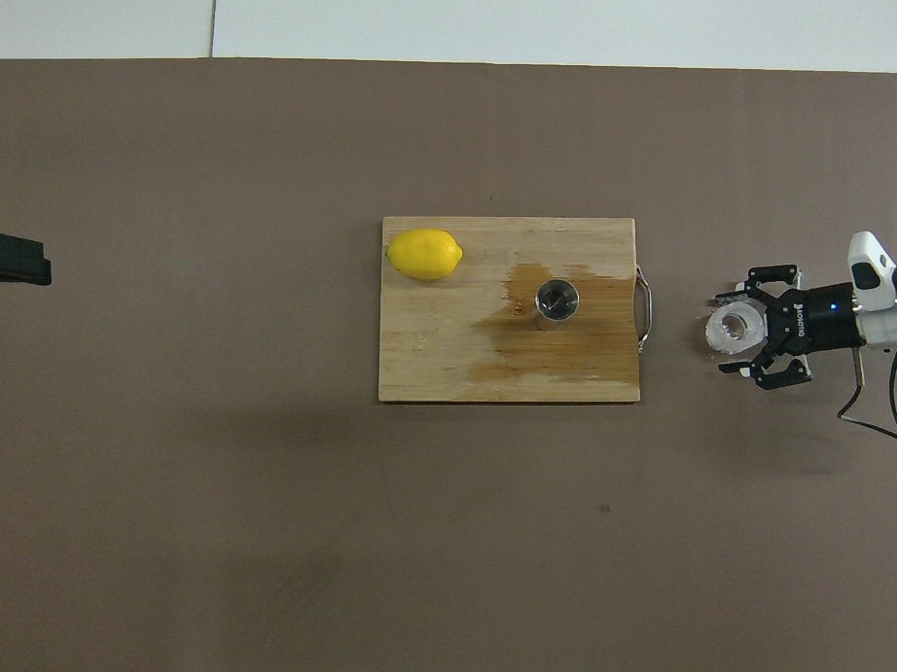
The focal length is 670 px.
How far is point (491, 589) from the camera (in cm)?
83.8
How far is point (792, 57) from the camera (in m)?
0.94
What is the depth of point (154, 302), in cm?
87.9
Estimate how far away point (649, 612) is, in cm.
83.2
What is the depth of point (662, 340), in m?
0.88
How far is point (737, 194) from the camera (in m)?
0.90
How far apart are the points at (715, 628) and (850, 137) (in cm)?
68.3
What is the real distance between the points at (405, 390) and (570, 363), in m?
0.21
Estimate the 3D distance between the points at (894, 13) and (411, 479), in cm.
94.4
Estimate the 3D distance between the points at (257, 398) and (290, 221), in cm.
23.9
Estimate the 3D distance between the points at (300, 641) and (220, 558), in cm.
14.3
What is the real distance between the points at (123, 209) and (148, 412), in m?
0.28
